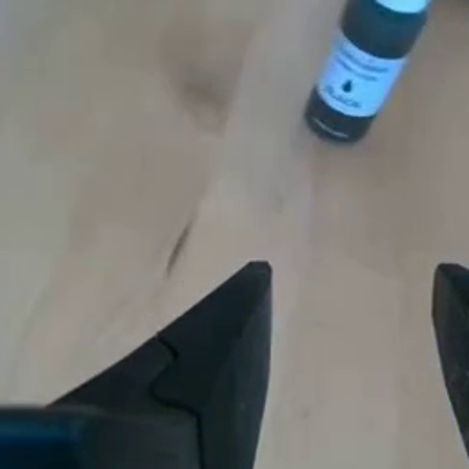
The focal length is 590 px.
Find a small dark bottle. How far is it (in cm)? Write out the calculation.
Position in the image: (382, 19)
Opposite edges: (348, 1), (416, 36)
Size in pixels = √((416 − 348)² + (36 − 1)²) = 76 px
Physical size ≈ 3.2 cm
Distance from the camera = focal length × physical size / size in pixels = 590 × 3.2 / 76 = 24.8 cm
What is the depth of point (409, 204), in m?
0.289
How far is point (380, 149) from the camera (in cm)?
30.6
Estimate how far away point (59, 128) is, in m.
0.262
